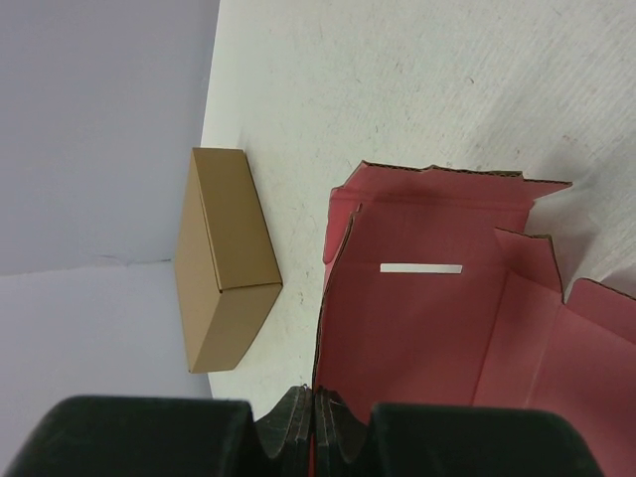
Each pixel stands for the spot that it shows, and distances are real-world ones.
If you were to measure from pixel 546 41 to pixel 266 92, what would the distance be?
286mm

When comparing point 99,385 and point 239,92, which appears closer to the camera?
point 239,92

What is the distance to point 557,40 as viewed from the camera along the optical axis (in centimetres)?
13.1

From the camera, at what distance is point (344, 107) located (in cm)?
25.7

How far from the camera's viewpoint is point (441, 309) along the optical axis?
0.491ft

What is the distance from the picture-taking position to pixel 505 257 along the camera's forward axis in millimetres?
149

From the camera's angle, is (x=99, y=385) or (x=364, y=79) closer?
(x=364, y=79)

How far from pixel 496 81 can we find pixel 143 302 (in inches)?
33.92

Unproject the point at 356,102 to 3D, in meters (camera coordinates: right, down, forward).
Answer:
(0.025, -0.084, 0.244)

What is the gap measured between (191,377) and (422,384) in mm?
723

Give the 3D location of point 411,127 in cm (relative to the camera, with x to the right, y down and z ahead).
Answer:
(4.9, -5.6, 20.0)

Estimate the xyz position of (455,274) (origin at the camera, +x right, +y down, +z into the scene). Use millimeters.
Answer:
(52, 14, 146)

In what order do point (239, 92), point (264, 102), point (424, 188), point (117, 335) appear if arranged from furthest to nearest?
1. point (117, 335)
2. point (239, 92)
3. point (264, 102)
4. point (424, 188)

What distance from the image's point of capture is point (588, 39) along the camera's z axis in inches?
4.84

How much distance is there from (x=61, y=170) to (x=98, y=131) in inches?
4.26

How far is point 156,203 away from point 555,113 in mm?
807

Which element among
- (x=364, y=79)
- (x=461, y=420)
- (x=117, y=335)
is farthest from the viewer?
(x=117, y=335)

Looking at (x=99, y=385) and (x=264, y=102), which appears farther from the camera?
(x=99, y=385)

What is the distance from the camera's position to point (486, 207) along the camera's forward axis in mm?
137

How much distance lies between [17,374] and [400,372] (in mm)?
811

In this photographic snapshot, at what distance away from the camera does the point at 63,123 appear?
24.74 inches

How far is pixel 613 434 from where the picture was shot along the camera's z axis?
0.124 m

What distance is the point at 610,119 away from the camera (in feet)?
0.391
